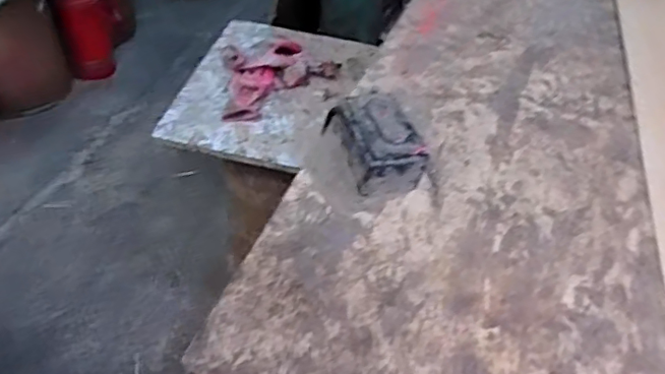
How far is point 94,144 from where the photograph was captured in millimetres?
1830

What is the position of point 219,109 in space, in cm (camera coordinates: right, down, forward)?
(-24.0, -16.5, 120.4)

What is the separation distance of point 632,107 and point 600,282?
306 millimetres

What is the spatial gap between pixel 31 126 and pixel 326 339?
1.68 m

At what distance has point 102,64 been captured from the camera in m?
1.99

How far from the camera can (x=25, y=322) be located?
1409 mm

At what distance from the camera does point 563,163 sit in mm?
709

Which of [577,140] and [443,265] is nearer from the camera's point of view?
[443,265]

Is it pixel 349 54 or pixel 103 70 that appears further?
pixel 103 70

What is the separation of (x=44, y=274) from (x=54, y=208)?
21.5 cm

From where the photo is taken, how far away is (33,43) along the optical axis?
70.84 inches

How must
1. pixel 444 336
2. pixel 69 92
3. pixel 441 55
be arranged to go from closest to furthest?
pixel 444 336 → pixel 441 55 → pixel 69 92

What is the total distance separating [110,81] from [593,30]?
1.63m

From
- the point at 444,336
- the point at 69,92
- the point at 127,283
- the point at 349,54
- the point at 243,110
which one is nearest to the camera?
the point at 444,336

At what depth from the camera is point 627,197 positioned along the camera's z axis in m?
0.68

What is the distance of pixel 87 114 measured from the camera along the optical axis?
6.307 feet

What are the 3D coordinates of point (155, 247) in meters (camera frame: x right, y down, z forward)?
(-0.508, 0.173, 1.630)

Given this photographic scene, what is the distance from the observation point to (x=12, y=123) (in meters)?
1.83

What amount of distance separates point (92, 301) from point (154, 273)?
0.17 m

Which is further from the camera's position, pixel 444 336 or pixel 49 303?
pixel 49 303

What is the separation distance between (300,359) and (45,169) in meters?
1.51

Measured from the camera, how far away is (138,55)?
2.06 metres

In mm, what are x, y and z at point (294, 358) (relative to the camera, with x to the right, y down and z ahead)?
(-35, 157, 521)
